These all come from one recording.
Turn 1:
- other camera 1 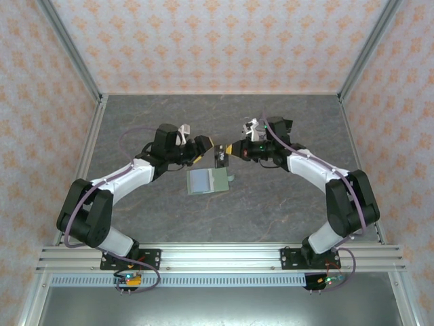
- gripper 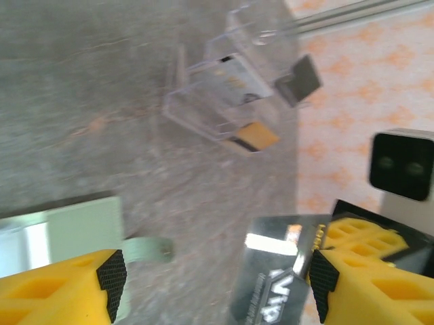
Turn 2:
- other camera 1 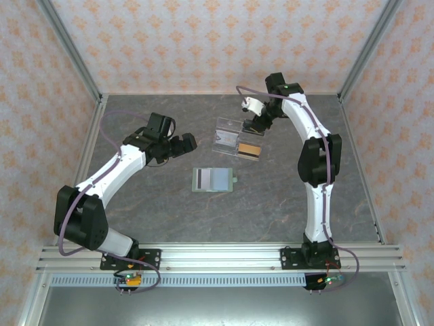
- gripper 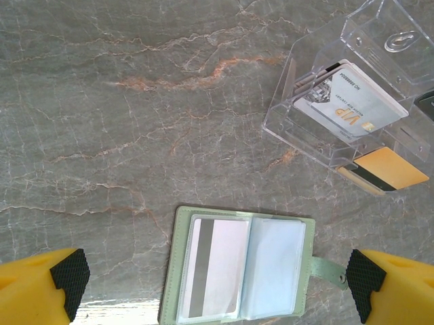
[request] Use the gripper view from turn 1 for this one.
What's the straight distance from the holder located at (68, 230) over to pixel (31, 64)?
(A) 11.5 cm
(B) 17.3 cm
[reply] A
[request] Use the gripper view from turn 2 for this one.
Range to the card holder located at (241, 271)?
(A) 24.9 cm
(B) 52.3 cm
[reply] A
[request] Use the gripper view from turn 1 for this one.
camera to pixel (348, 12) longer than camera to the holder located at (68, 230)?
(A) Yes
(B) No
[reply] A
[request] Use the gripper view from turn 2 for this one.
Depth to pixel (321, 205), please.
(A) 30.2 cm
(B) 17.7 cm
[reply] A
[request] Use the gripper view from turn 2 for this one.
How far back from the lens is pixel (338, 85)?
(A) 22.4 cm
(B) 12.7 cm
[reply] A
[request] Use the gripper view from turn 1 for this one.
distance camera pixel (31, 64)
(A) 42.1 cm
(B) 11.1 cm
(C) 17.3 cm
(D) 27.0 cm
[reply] C
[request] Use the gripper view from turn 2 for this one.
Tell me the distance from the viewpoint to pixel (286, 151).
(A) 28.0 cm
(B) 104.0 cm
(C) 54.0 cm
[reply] A
